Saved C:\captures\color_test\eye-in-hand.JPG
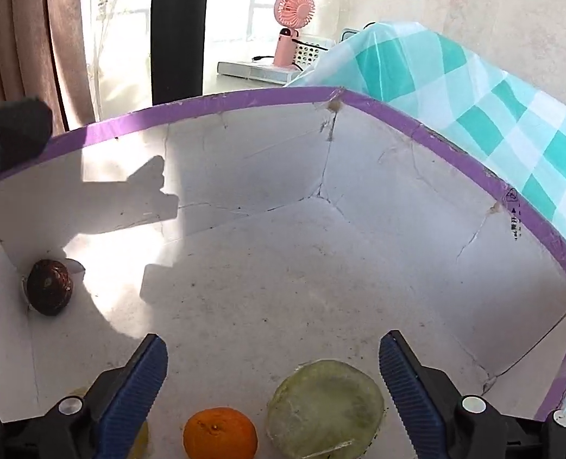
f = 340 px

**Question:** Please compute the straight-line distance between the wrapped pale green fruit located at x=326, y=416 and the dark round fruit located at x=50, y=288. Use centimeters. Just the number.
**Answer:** 20.6

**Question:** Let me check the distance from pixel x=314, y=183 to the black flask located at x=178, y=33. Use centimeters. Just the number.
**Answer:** 22.6

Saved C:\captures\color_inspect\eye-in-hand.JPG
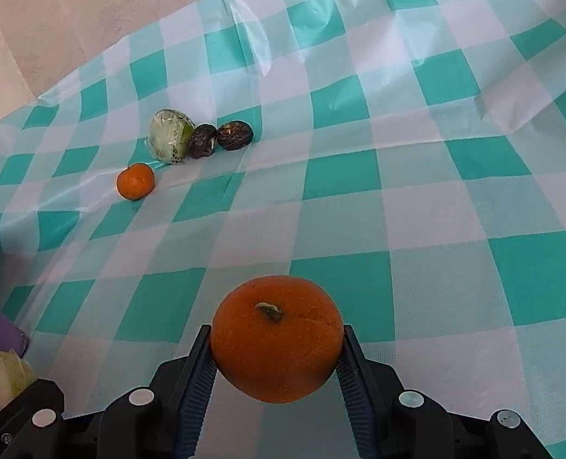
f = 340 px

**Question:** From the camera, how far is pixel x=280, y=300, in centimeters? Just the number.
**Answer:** 10.1

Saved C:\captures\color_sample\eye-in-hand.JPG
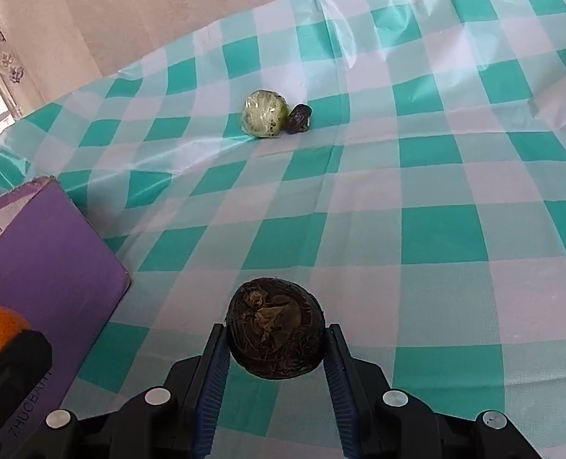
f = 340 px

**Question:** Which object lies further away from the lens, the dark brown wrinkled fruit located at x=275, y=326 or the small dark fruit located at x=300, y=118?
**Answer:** small dark fruit

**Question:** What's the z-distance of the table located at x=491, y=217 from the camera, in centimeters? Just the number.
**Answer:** 19.8

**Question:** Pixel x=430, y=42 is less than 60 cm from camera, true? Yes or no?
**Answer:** Yes

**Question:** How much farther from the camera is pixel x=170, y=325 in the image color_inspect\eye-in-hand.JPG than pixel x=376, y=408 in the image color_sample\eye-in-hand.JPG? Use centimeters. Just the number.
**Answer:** 11.0

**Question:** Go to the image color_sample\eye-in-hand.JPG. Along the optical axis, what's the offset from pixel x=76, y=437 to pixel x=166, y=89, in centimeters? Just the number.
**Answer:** 43.1

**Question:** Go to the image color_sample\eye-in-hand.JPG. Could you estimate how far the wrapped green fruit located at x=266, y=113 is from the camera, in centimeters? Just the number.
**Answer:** 39.5

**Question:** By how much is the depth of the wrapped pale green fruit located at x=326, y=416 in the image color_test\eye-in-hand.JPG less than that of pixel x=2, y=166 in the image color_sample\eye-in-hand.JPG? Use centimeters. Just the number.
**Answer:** 18.8

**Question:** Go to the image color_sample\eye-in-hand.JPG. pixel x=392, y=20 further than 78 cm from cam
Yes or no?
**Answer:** No

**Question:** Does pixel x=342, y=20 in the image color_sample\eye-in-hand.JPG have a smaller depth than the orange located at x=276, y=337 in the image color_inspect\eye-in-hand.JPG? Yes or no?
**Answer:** No

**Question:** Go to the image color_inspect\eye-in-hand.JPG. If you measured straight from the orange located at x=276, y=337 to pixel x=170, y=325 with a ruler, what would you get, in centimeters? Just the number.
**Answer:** 11.3

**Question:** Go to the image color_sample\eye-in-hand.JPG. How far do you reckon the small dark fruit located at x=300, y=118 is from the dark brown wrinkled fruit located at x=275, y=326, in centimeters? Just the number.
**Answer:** 32.1

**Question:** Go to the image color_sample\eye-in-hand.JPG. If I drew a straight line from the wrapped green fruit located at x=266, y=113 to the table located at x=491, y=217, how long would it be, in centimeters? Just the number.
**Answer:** 28.8

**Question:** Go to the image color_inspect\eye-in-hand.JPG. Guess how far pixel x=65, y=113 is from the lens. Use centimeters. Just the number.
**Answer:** 42.2

